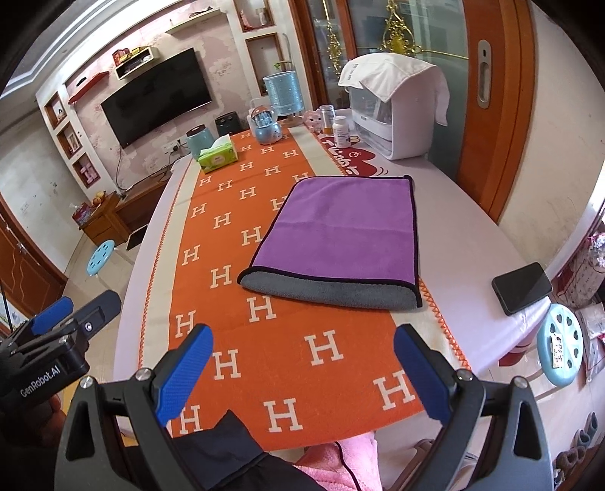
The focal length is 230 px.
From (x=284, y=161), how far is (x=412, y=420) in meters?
0.706

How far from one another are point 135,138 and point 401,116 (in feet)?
8.133

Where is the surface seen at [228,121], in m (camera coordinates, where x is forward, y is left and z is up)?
(1.736, 0.668, 1.241)

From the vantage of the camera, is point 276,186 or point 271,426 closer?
point 271,426

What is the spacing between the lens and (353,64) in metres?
0.493

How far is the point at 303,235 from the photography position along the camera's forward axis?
442 millimetres

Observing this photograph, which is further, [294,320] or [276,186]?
[276,186]

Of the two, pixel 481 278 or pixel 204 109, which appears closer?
pixel 481 278

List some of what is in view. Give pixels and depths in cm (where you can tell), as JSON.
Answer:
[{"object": "black phone", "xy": [522, 287]}, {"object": "green tissue box", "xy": [219, 157], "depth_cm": 71.3}, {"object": "white cabinet", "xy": [393, 113], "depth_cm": 44.6}]

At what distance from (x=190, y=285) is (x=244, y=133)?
0.831 metres

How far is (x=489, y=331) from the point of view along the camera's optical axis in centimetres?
25.7

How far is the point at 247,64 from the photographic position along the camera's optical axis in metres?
1.471

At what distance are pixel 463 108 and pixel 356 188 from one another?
0.380 metres

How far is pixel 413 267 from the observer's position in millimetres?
350

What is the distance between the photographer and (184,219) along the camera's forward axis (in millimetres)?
583

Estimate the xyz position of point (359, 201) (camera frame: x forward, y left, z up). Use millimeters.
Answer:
(477, -122, 125)

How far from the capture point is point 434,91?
397mm

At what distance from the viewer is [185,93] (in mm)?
1539
